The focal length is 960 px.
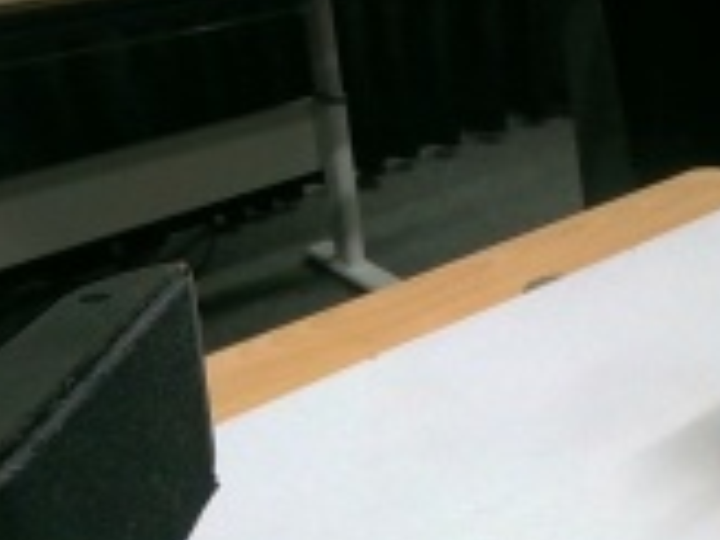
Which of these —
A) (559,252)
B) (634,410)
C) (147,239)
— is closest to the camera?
(634,410)

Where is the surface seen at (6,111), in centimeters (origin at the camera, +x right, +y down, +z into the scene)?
(-69.9, -31.2, 208.8)

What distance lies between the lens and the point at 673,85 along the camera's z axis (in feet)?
5.002

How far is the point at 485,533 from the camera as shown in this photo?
14.87 inches

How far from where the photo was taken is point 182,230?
239.9 centimetres

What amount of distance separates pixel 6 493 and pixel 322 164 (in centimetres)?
200.4

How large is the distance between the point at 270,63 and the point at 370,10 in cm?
35.2

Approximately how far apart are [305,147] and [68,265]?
63.6cm

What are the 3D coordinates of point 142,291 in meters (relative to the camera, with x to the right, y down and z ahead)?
(-0.021, 0.002, 0.101)

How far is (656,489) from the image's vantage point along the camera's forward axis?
1.274 feet

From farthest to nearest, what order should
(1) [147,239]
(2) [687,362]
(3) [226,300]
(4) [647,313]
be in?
(1) [147,239] → (3) [226,300] → (4) [647,313] → (2) [687,362]

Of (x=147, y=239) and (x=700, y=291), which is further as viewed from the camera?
(x=147, y=239)

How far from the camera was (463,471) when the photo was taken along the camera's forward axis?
41.8 cm

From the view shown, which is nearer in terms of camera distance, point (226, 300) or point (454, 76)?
point (226, 300)

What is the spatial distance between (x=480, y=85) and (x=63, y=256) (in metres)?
1.258

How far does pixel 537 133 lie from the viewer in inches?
115.59

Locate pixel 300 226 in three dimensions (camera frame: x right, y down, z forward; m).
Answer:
(-0.136, -0.104, 2.433)

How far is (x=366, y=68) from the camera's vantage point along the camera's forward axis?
2.588 meters

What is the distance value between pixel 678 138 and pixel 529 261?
101.5 centimetres

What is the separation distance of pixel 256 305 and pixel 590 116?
31.81 inches

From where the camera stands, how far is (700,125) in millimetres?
1545

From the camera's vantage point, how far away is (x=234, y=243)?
238.8 centimetres
